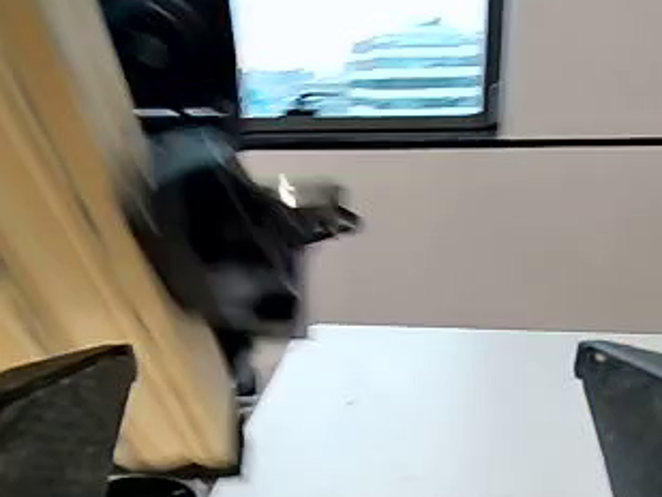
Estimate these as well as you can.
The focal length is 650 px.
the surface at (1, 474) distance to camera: 0.07 m.
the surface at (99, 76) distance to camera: 0.13 m.
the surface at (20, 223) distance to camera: 0.12 m.
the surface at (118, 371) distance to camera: 0.10 m.
